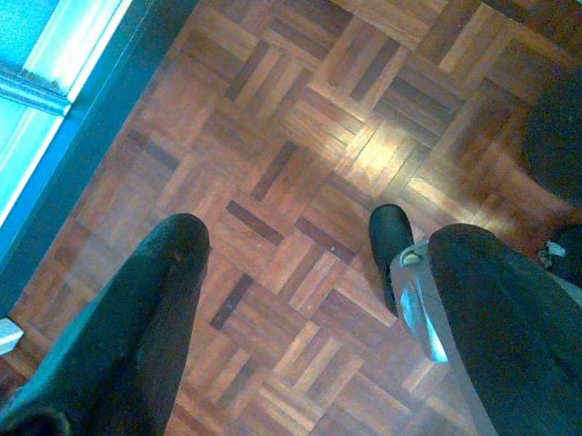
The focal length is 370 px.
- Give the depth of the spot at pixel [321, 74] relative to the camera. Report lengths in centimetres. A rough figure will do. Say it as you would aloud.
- Sixty-four centimetres
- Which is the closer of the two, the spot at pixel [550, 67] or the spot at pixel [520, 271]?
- The spot at pixel [520, 271]
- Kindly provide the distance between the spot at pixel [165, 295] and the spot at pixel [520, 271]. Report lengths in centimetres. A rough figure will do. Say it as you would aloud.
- Seven centimetres
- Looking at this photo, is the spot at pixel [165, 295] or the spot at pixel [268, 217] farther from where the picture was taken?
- The spot at pixel [268, 217]
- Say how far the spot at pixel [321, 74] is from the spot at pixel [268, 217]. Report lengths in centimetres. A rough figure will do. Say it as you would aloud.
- Twenty-seven centimetres
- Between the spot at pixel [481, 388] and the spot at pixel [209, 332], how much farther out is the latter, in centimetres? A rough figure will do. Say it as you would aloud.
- Sixty-one centimetres
